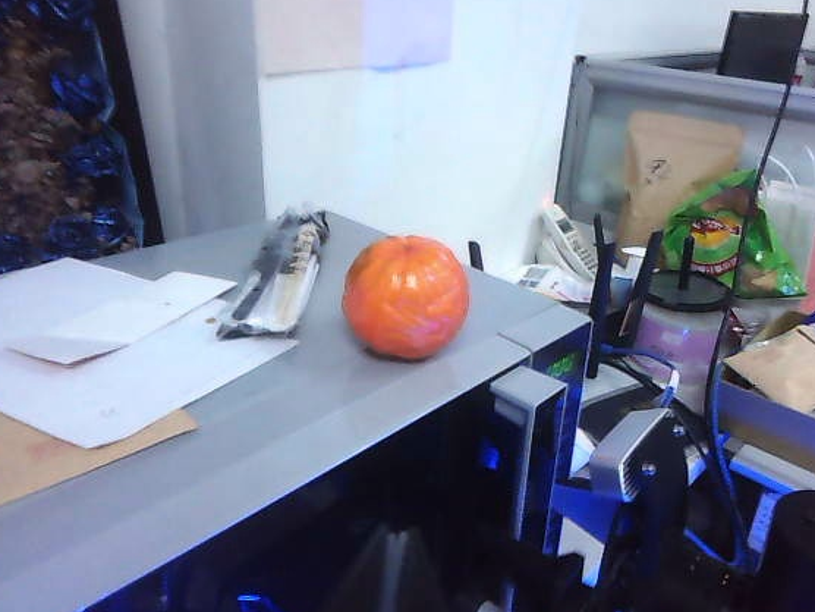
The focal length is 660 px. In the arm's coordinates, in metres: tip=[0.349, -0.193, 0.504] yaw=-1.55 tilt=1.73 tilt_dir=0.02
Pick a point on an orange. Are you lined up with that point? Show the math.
Orange: pixel (405, 297)
Where the gripper would land if lowered straight down: below the image
Offset right in the image ≈ -0.023 m
Offset up in the image ≈ 0.269 m
Image right, in the arm's axes = (cos(yaw), sin(yaw)) = (cos(-1.55), sin(-1.55)) = (0.021, -1.000)
Image up, in the arm's axes = (-sin(yaw), cos(yaw)) = (1.000, 0.021)
Move = offset right × image right + offset up × image up = -0.023 × (0.021, -1.000) + 0.269 × (1.000, 0.021) = (0.269, 0.029) m
Goal = tip + move = (0.349, -0.193) + (0.269, 0.029) = (0.618, -0.164) m
Length of the move = √(0.269² + 0.029²) = 0.271 m
Lined up (within 0.02 m)? 0.271 ≥ 0.02, so no
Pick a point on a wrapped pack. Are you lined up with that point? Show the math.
Wrapped pack: pixel (273, 272)
Where the gripper would land if lowered straight down: below the image
Offset right in the image ≈ -0.131 m
Offset up in the image ≈ 0.385 m
Image right, in the arm's axes = (cos(yaw), sin(yaw)) = (cos(-1.55), sin(-1.55)) = (0.021, -1.000)
Image up, in the arm's axes = (-sin(yaw), cos(yaw)) = (1.000, 0.021)
Move = offset right × image right + offset up × image up = -0.131 × (0.021, -1.000) + 0.385 × (1.000, 0.021) = (0.382, 0.139) m
Goal = tip + move = (0.349, -0.193) + (0.382, 0.139) = (0.731, -0.054) m
Length of the move = √(0.382² + 0.139²) = 0.407 m
Lined up (within 0.02 m)? 0.407 ≥ 0.02, so no
